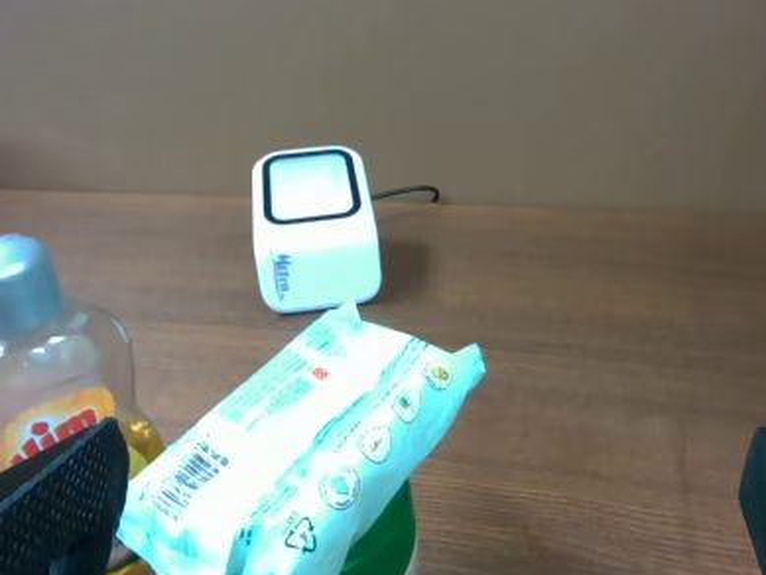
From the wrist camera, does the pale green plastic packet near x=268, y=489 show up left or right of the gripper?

The pale green plastic packet near x=268, y=489 is positioned to the gripper's left.

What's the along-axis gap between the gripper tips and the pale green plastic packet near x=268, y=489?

Along where the gripper points, the separation between its tips and the pale green plastic packet near x=268, y=489 is 6.4 centimeters.

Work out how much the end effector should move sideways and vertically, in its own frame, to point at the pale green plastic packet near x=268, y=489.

The alignment correction needed for the pale green plastic packet near x=268, y=489 in gripper coordinates is 4.8 centimeters to the left and 7.6 centimeters down.

